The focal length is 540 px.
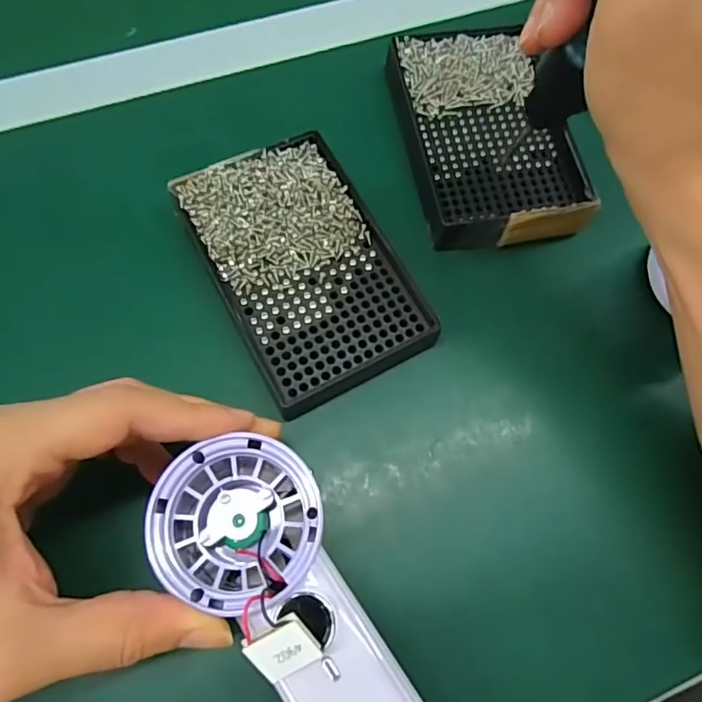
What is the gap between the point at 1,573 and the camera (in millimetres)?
163

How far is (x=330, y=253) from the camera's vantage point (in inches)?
11.18

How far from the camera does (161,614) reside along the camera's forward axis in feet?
0.578

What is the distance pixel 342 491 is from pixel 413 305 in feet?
0.324

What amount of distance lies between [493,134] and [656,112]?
0.514ft

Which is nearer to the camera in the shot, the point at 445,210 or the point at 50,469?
the point at 50,469

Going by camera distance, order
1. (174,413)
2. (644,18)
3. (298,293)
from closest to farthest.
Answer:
(644,18), (174,413), (298,293)

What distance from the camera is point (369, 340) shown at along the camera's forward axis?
27.1cm

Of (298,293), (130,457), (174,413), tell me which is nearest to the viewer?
(174,413)

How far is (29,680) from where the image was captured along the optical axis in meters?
0.158

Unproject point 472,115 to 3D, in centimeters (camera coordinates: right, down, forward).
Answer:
(7.2, -13.9, 32.2)

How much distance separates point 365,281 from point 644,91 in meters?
0.147

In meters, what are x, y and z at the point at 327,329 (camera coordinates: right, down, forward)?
(-0.012, -0.011, 0.271)

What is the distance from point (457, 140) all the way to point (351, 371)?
153 mm

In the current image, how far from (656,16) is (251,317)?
19.6 centimetres

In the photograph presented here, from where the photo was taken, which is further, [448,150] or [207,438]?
[448,150]

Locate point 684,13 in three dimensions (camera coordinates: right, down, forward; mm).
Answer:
(94, -95, 153)

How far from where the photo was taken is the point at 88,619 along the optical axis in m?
0.169

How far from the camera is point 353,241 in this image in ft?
0.943

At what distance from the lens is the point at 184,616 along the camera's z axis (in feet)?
0.591

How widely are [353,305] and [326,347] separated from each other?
0.088 feet

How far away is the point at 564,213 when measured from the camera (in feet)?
0.932
